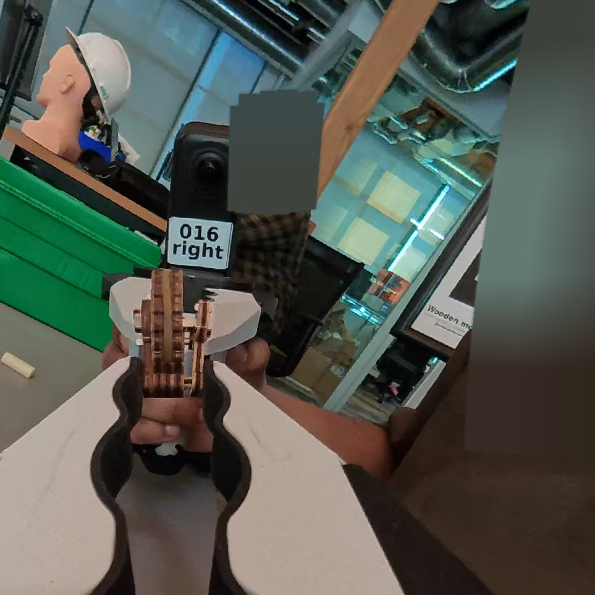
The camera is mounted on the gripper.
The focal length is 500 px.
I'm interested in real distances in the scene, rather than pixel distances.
distance from the point at (387, 16) to the point at (293, 345) is roughly 5.3 feet
Of the point at (343, 389) and the point at (293, 345), the more distant from the viewpoint is the point at (343, 389).
Measured from the camera, the point at (387, 16) is 9.5 feet away.
Of the point at (375, 65) and the point at (46, 175), the more distant from the viewpoint is the point at (375, 65).
